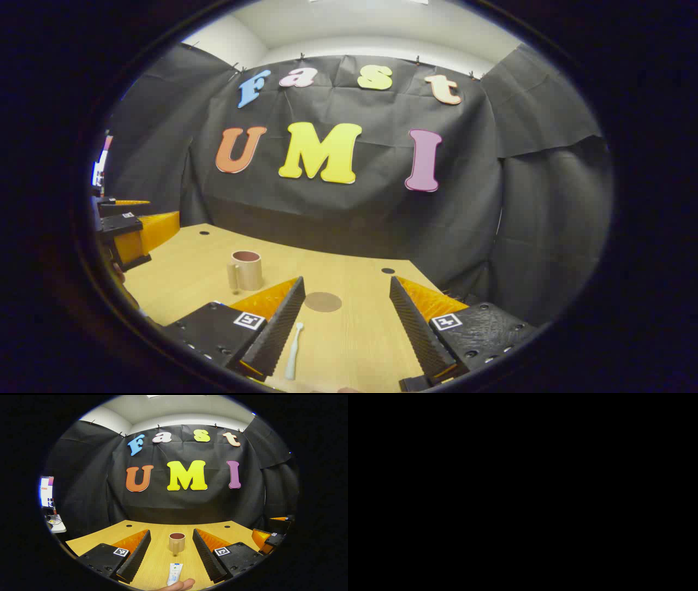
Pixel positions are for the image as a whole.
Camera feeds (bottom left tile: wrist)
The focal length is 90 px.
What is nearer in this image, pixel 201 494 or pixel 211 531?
pixel 211 531

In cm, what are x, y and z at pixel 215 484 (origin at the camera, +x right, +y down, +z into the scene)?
(36.9, -10.4, 67.2)

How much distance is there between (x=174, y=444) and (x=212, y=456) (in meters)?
0.40

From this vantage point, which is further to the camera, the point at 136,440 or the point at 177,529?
the point at 136,440

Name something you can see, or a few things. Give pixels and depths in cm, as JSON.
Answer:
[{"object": "cup", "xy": [177, 542], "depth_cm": 30.3}]

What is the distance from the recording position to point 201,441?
712 millimetres

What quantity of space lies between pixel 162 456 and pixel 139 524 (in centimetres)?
74.6

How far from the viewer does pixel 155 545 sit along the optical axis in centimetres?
39.2

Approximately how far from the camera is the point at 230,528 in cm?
53.8

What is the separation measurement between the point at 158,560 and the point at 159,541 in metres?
0.17

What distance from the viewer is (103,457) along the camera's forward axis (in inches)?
25.70

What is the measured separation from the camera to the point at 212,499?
26.59 inches

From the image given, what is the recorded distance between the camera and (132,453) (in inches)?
31.77

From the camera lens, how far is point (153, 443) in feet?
2.58

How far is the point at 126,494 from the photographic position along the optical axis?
76.1 cm

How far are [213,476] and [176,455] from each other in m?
0.40

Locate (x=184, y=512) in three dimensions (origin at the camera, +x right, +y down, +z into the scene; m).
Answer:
(0.099, 0.165, 0.711)

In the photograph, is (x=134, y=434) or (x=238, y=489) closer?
(x=238, y=489)
